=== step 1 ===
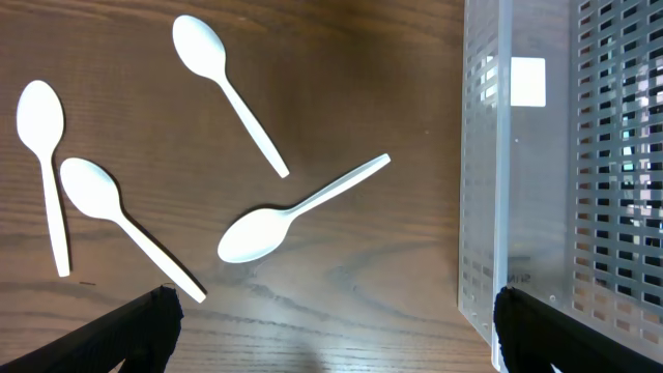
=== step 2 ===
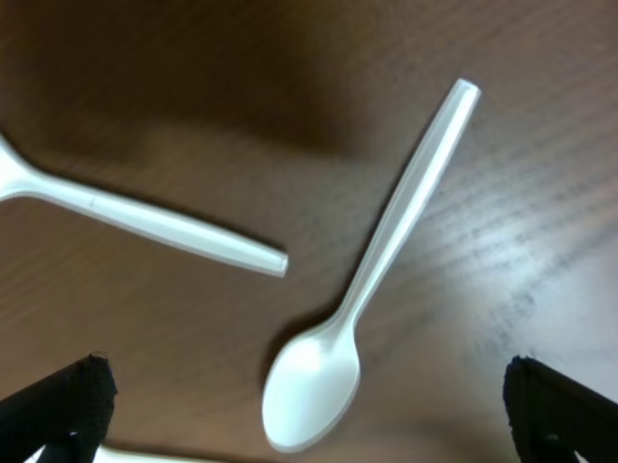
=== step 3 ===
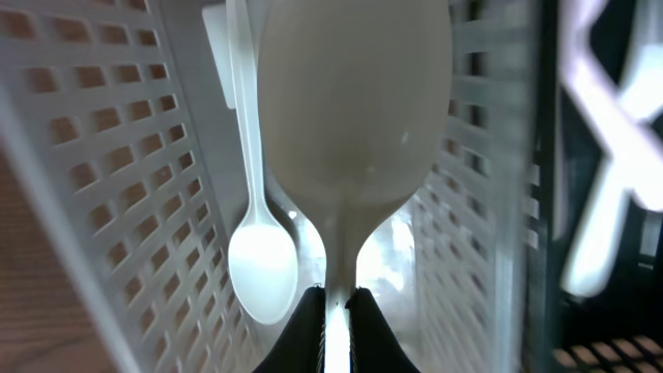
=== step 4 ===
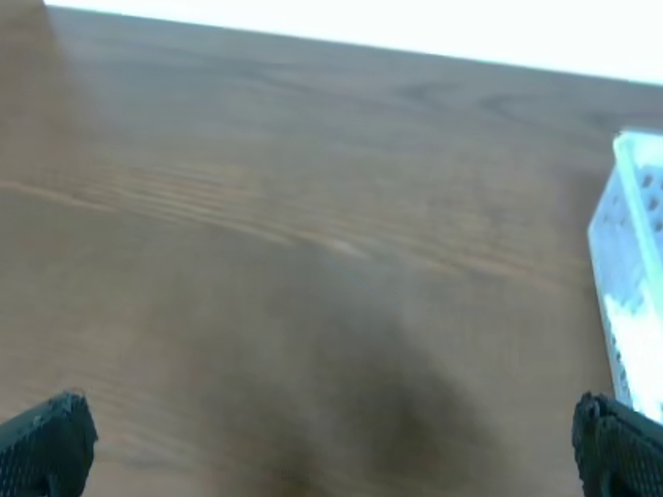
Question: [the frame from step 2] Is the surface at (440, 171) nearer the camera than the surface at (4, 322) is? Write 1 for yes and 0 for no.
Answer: 1

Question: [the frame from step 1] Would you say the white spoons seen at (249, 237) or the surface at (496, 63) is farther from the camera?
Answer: the white spoons seen at (249, 237)

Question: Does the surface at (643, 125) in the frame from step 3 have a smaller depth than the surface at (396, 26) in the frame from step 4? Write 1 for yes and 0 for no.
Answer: 1

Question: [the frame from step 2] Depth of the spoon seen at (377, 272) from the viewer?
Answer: about 170 mm

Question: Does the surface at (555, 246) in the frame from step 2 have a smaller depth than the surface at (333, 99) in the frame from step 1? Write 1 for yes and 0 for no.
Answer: 1

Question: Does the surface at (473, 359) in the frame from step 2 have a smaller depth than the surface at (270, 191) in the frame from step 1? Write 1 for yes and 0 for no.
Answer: 1

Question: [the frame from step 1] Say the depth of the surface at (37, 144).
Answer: about 285 mm

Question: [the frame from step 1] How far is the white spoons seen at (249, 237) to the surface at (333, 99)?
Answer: about 143 mm

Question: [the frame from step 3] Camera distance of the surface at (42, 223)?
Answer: about 184 mm

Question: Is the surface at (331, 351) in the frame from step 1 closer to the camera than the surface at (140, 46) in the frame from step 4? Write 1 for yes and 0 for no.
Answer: 1

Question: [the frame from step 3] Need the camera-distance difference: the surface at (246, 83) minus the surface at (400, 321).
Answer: about -59 mm

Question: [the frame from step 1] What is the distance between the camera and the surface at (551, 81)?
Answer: about 312 mm

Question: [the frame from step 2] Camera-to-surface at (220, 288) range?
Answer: about 175 mm

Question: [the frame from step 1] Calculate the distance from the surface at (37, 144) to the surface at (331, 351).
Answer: about 312 mm

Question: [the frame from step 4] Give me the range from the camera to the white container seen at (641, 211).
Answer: about 318 mm

